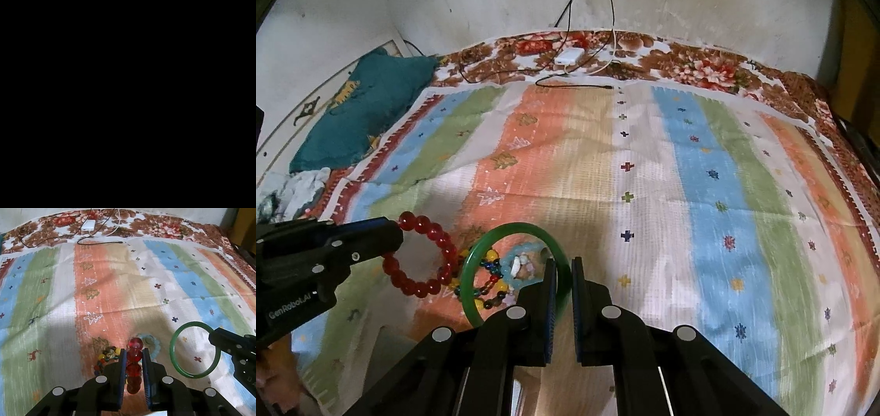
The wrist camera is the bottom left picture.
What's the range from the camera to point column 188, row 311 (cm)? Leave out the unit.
34.9

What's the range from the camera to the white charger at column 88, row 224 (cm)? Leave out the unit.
64.4

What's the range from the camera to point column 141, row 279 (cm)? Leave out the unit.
40.8

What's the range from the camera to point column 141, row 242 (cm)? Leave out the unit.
59.6

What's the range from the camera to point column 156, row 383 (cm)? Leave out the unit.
7.2

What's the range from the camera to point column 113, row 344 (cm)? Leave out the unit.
27.1

